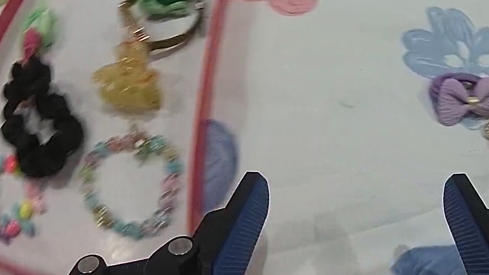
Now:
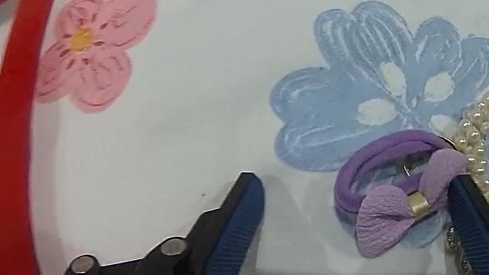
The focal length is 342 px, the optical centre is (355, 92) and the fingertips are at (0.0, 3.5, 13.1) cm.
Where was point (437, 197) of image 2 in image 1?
[482, 98]
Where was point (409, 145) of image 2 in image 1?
[468, 77]
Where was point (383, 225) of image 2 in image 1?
[454, 103]
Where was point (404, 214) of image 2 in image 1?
[465, 101]
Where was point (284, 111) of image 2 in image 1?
[408, 45]
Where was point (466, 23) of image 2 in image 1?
out of view
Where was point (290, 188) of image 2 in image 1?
[408, 79]
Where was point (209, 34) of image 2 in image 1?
out of view
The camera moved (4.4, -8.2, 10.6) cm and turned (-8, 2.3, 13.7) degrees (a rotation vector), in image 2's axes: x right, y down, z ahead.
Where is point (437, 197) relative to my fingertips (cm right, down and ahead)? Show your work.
In image 1: (482, 98)
Lens distortion: small
Without the rotation = (482, 98) rotated by (8, -2.3, -13.7) degrees = (460, 22)
Shift in y = 22 − 197 = -175 px
Pixels from centre = 22 − 92 = -70 px
Depth = (focal length × move down − pixels from centre × move ahead) ÷ shift = (342 × (-8.2) − (-70) × 10.6) ÷ (-175) = (-2804.4 − (-742)) ÷ (-175) = -2062.4 ÷ (-175) = 11.8 cm
Right of the camera ≈ 3.0 cm
Down from the camera ≈ 3.8 cm
From the fingertips = (right, down, depth) − fingertips = (3.0, 3.8, 11.8) − (0.0, 3.5, 13.1) = (3.0, 0.3, -1.3) cm
Between the fingers? maybe
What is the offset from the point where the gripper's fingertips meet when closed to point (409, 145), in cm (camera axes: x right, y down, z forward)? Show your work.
In image 1: (468, 77)
Lens distortion: small
Without the rotation = (468, 77) rotated by (8, -2.3, -13.7) degrees = (443, 4)
Shift in y = 4 − 145 = -141 px
Pixels from centre = 4 − 92 = -88 px
Depth = (focal length × move down − pixels from centre × move ahead) ÷ shift = (342 × (-8.2) − (-88) × 10.6) ÷ (-141) = (-2804.4 − (-932.8)) ÷ (-141) = -1871.6 ÷ (-141) = 13.3 cm
Right of the camera = (x − centre x) × depth ÷ focal length = (409 − 355) × 13.3 ÷ 342 = 2.1 cm
Down from the camera = (y − centre y) × depth ÷ focal length = (145 − 92) × 13.3 ÷ 342 = 2.1 cm
From the fingertips = (right, down, depth) − fingertips = (2.1, 2.1, 13.3) − (0.0, 3.5, 13.1) = (2.1, -1.4, 0.2) cm
Between the fingers? maybe
